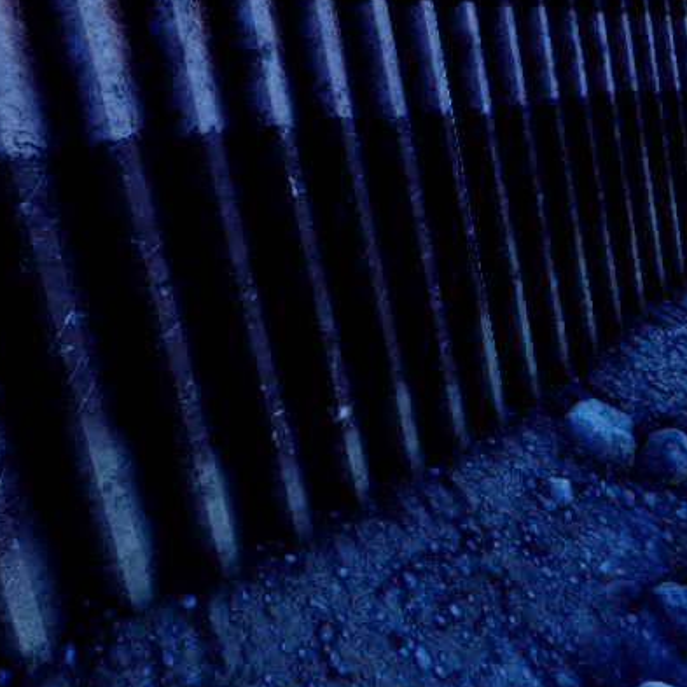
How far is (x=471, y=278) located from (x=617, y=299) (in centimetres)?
222

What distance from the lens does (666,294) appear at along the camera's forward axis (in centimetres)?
633

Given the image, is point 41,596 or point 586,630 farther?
point 586,630

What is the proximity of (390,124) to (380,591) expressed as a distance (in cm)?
324

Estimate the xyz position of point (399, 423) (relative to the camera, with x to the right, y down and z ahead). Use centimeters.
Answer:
(45, 57, 438)

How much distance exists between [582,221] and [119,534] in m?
4.90

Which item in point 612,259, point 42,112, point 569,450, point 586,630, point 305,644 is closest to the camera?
point 42,112

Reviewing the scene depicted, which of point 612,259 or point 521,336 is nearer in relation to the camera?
point 521,336

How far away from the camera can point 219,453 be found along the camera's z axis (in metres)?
3.70

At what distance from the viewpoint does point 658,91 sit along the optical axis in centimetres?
595

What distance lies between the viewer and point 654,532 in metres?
4.32

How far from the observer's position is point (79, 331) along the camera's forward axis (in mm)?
3148

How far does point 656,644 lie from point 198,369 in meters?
3.40

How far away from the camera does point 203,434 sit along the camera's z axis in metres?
3.57

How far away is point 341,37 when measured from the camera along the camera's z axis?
3.89m

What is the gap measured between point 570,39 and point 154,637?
19.4 feet

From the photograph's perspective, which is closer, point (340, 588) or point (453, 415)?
point (340, 588)

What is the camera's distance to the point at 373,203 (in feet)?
13.6

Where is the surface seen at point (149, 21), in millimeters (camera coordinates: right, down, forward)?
(-1147, -1924, 3193)

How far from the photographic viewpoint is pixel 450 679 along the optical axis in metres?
3.58

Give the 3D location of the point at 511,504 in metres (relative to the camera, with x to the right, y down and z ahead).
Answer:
(1.31, 1.19, 4.41)

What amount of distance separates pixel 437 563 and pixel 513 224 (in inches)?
115

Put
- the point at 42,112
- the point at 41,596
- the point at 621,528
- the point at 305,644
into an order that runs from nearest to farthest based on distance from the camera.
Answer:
the point at 42,112 → the point at 41,596 → the point at 305,644 → the point at 621,528
